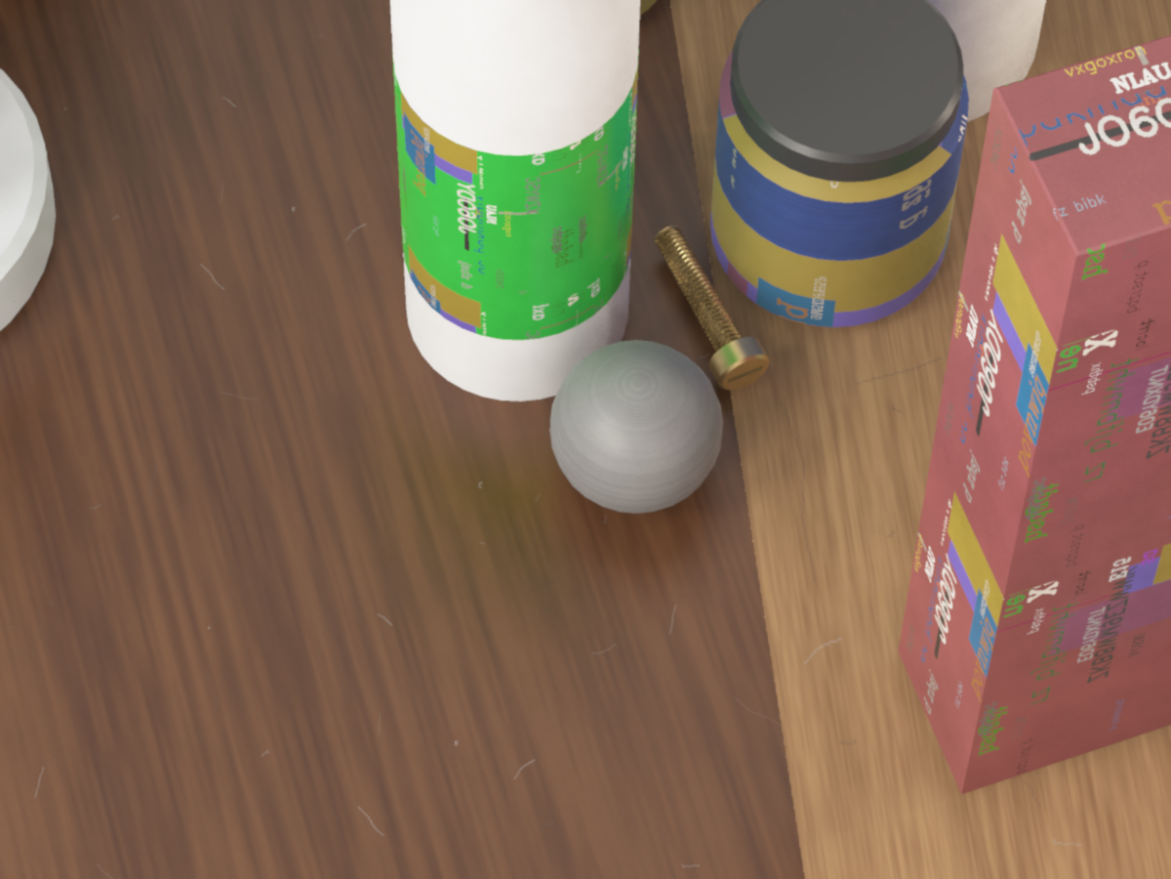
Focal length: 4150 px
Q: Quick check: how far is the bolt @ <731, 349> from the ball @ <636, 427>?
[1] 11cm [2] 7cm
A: 2
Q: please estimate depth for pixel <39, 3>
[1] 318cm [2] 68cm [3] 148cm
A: 3
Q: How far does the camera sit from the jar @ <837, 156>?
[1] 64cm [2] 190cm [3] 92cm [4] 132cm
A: 4
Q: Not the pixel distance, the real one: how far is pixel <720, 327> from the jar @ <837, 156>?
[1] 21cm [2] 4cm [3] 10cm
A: 3
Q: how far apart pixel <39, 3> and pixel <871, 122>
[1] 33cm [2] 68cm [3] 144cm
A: 1
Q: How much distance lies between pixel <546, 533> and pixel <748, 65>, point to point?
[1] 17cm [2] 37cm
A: 1
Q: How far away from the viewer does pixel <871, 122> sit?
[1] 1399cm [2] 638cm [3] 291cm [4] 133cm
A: 4
